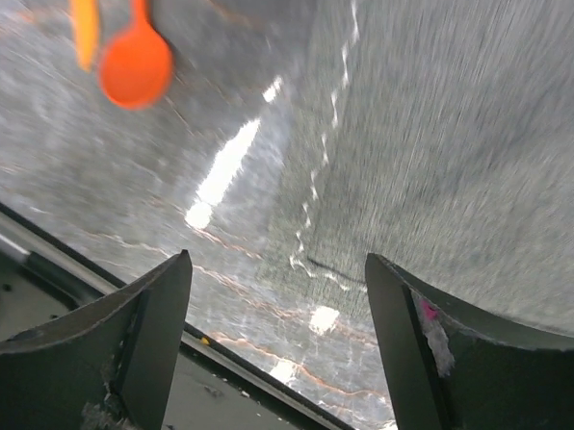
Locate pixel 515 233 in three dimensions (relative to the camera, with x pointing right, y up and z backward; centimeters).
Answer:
(12.3, -1.0, -20.3)

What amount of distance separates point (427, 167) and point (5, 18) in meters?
0.258

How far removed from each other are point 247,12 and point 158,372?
0.175m

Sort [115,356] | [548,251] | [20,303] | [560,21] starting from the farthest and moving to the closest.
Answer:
1. [20,303]
2. [548,251]
3. [560,21]
4. [115,356]

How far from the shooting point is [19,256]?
0.847 feet

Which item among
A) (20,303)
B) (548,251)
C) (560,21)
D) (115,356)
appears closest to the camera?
(115,356)

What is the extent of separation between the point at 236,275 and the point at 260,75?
0.395 ft

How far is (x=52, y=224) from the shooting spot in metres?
0.250

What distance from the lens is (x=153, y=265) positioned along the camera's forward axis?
24.6 centimetres

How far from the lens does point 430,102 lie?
0.192 meters

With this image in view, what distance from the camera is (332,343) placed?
9.44 inches

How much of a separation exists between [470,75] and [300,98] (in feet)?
0.280

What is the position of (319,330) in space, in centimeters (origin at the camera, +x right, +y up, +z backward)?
(2.0, -7.3, -23.9)

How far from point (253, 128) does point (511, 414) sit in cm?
17.9

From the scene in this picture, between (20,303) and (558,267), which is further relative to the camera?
(20,303)

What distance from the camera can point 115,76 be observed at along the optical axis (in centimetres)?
20.5

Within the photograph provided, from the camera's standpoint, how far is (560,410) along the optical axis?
52 millimetres

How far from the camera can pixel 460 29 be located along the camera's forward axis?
0.181 metres

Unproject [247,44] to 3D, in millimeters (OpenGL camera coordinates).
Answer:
(-21, 91, -199)

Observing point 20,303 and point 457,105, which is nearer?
point 457,105

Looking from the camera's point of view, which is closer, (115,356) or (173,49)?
(115,356)

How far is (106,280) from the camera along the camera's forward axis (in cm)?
25.7
